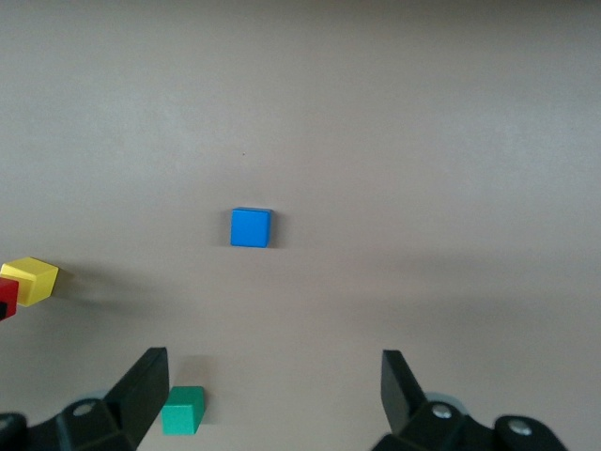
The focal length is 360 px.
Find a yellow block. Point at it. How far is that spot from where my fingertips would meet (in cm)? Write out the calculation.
Where the fingertips would meet: pixel (278, 359), depth ≈ 16.4 cm
Yellow block: pixel (34, 274), depth ≈ 50.3 cm
Forward = object depth − fingertip depth = 50.3 − 16.4 = 33.9 cm
Right of the fingertips ≈ -36.5 cm
Down from the fingertips ≈ 0.7 cm
Total distance = √(forward² + right² + down²) = √(33.9² + (-36.5)² + 0.7²) = 49.8 cm
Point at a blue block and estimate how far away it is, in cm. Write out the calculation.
Pixel: (251, 223)
Edges: (231, 226), (270, 229)
Size in the image = √((270 − 231)² + (229 − 226)²) = 39 px
Actual size ≈ 5.3 cm
Distance from the camera = focal length × actual size ÷ size in the image = 360 × 5.3 ÷ 39 = 48.9 cm
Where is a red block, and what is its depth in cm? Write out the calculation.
Pixel: (9, 287)
Edges: (9, 279), (9, 317)
Size in the image = 317 − 279 = 38 px
Actual size ≈ 5.0 cm
Distance from the camera = focal length × actual size ÷ size in the image = 360 × 5.0 ÷ 38 = 47.4 cm
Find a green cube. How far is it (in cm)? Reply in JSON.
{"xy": [182, 412], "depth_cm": 52.8}
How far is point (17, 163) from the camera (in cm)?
53.1
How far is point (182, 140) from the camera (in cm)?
52.6
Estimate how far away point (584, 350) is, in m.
0.564
